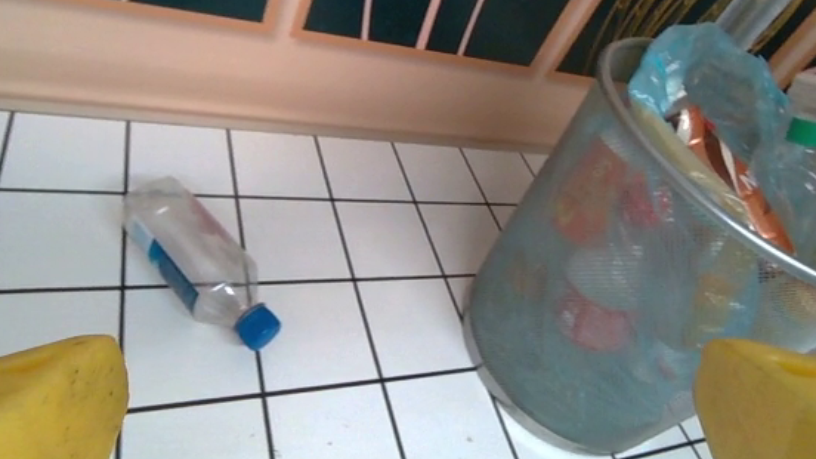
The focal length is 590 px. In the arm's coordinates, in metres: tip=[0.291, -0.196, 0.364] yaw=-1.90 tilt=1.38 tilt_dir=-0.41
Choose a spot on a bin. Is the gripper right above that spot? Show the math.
Bin: at (627, 298)
Going straight down, the gripper lands: below the picture
Error right in the picture ≈ 0.233 m
Error up in the picture ≈ 0.201 m
Picture right, in the arm's axes = (cos(yaw), sin(yaw)) = (cos(-1.90), sin(-1.90)) = (-0.323, -0.946)
Picture up, in the arm's axes = (-sin(yaw), cos(yaw)) = (0.946, -0.323)
Move = error right × picture right + error up × picture up = 0.233 × (-0.323, -0.946) + 0.201 × (0.946, -0.323) = (0.115, -0.285) m
Target = tip + move = (0.291, -0.196) + (0.115, -0.285) = (0.406, -0.481) m
Length of the move = √(0.115² + (-0.285)²) = 0.307 m
Lined up (within 0.02 m)? 0.307 ≥ 0.02, so no
